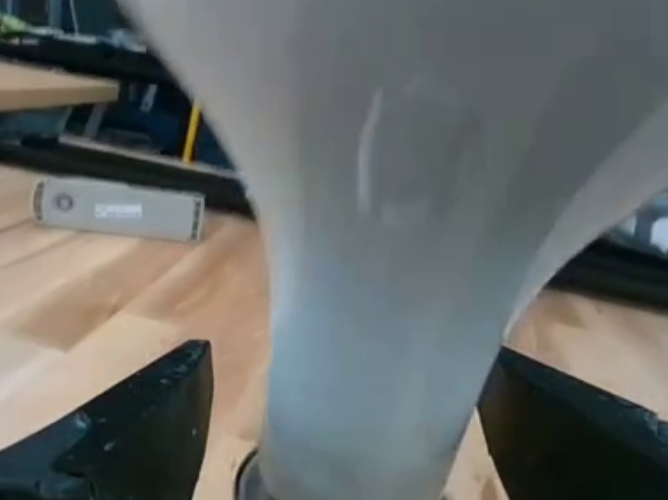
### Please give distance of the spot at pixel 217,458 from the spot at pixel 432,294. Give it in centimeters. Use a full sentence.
The spot at pixel 432,294 lies at a distance from the spot at pixel 217,458 of about 16.8 cm.

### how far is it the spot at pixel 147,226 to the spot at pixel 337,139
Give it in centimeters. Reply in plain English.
Straight-line distance, the spot at pixel 147,226 to the spot at pixel 337,139: 37.4 cm.

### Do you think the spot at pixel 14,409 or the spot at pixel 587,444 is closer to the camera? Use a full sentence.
Of the spot at pixel 14,409 and the spot at pixel 587,444, the camera is closer to the spot at pixel 587,444.

